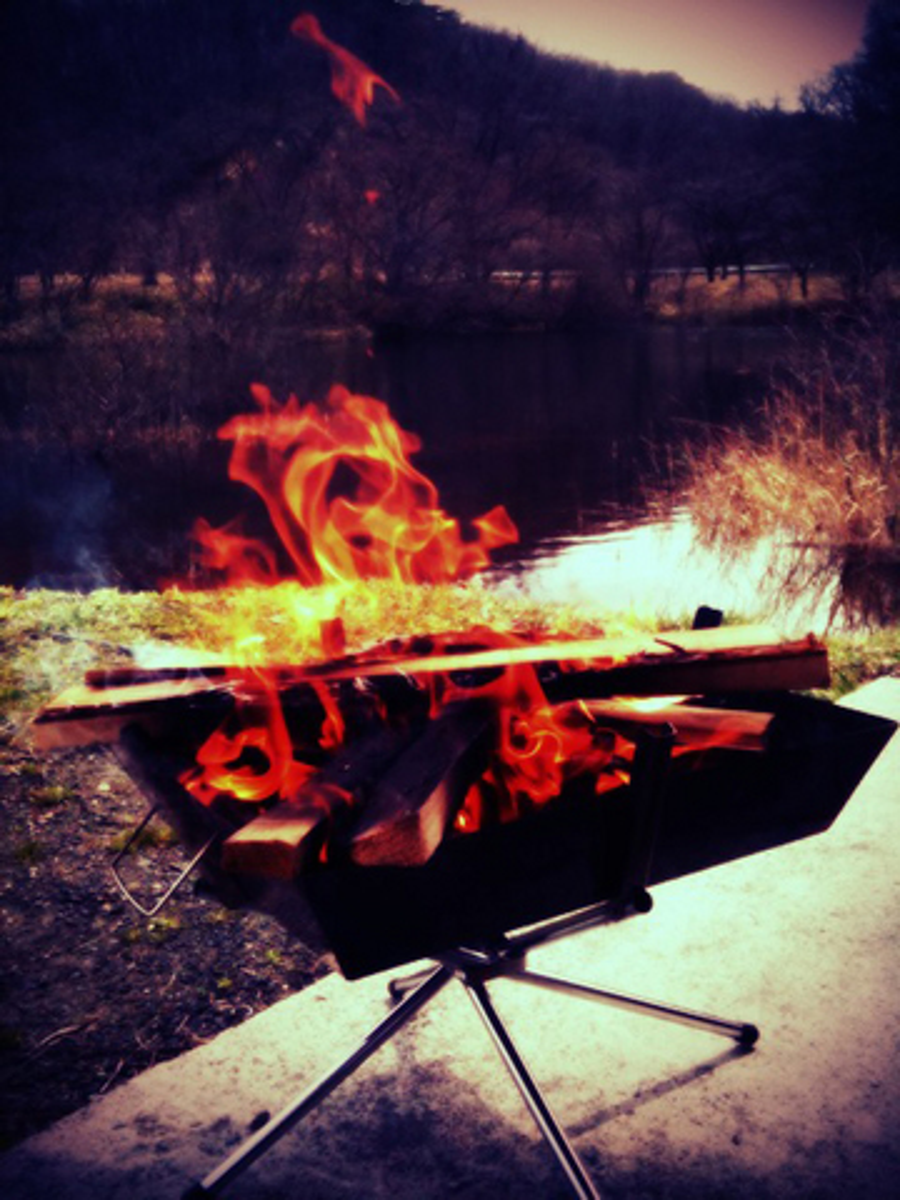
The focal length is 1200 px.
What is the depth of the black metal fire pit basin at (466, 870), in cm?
60.6
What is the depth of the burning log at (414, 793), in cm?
55.1
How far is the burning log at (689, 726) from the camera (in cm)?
60.2
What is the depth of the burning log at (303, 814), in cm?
53.9
